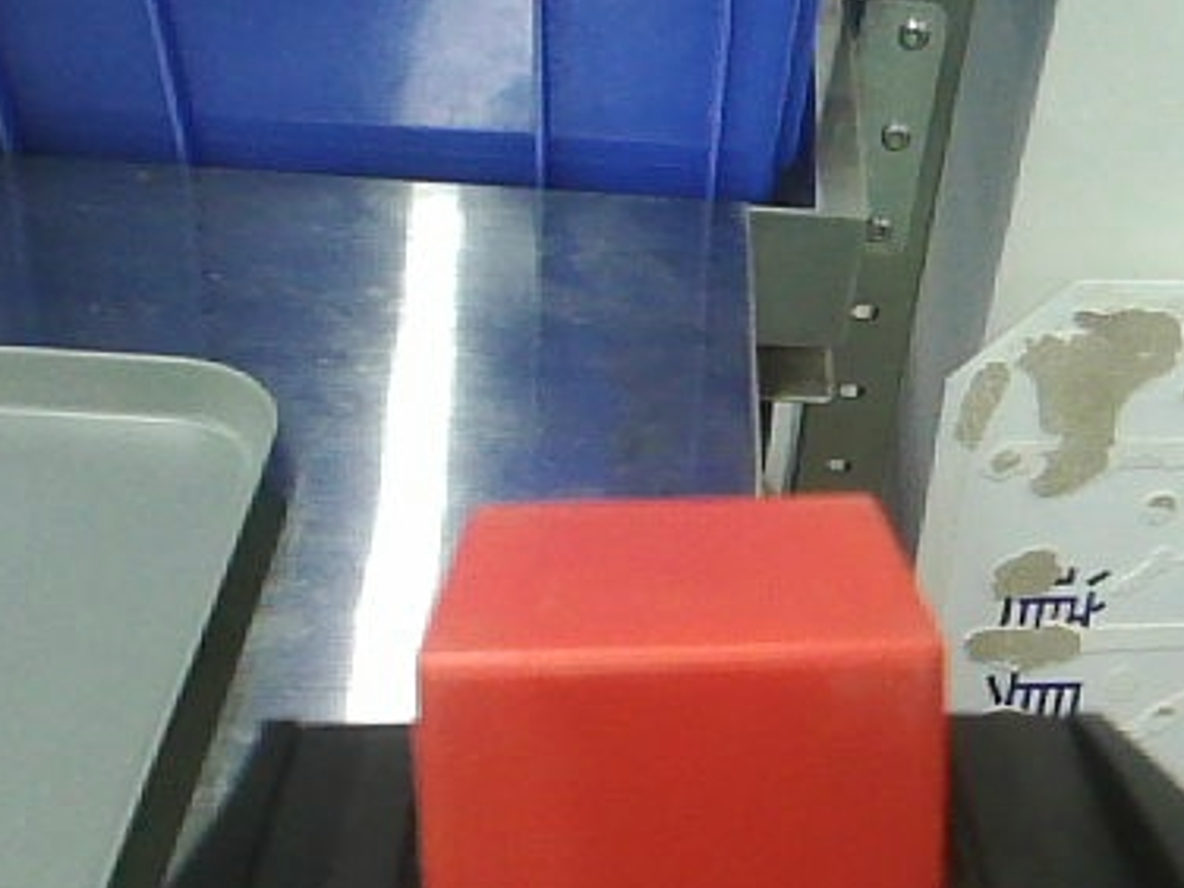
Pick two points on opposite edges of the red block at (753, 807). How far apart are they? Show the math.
Physical size ~ 3.3 cm
Endpoints: (419, 818), (941, 802)
Apparent size = sqrt((941 - 419)**2 + (818 - 802)**2) = 522 px
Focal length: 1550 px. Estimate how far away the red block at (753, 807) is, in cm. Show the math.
Distance from the camera = focal length * physical size / apparent size = 1550 * 3.3 / 522 = 9.8 cm
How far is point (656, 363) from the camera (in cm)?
49.3
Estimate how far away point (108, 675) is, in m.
0.37
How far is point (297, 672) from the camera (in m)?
0.38
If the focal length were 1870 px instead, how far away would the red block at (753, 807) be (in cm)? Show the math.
Distance from the camera = focal length * physical size / apparent size = 1870 * 3.3 / 522 = 11.8 cm
